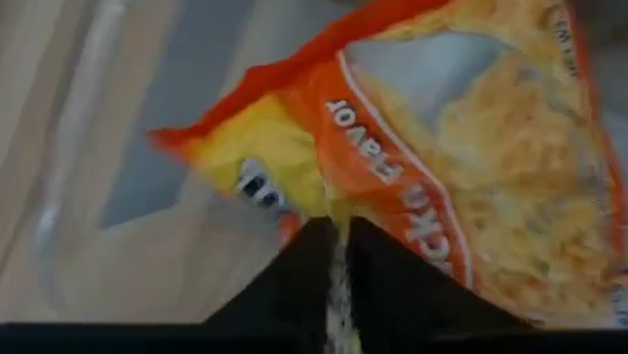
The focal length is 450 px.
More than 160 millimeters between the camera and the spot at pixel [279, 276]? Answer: no
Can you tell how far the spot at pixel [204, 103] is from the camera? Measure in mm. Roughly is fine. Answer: The spot at pixel [204, 103] appears at a camera distance of 220 millimeters.
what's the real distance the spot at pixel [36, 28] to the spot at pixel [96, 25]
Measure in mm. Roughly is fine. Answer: The spot at pixel [36, 28] and the spot at pixel [96, 25] are 33 millimeters apart.
